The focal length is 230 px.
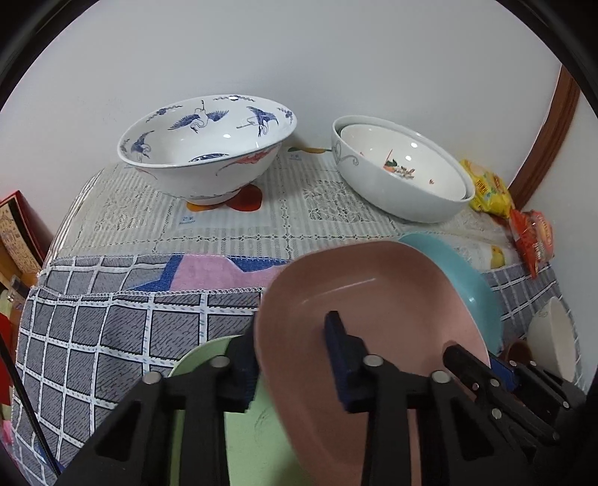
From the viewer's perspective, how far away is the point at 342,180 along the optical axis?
28.5cm

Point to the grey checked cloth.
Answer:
(93, 329)

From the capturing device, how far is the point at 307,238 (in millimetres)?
214

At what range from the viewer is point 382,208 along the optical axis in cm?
23.1

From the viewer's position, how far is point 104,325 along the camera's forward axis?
0.412 feet

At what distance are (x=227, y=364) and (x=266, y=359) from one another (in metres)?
0.024

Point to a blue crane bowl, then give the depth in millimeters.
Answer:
(209, 150), 254 millimeters

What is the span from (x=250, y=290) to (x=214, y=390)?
101 mm

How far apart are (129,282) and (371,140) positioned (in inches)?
13.63

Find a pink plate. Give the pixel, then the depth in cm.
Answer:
[374, 292], 14.3 cm

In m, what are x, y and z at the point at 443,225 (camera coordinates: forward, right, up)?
(0.263, 0.200, 0.047)

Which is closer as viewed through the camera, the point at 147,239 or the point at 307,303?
the point at 307,303

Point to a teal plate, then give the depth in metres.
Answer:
(471, 284), 0.179 metres

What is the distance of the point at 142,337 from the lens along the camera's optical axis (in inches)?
5.14

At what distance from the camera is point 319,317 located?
0.129m

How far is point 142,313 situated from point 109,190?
0.680 ft

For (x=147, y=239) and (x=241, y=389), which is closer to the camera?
(x=241, y=389)

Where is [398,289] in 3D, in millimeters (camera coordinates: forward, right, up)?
(147, 71, -20)

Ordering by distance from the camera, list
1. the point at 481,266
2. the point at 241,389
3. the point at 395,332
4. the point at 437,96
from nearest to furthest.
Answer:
the point at 241,389, the point at 395,332, the point at 481,266, the point at 437,96

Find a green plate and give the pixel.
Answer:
(254, 443)

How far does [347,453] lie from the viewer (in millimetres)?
89

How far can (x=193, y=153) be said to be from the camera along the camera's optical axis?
9.71 inches
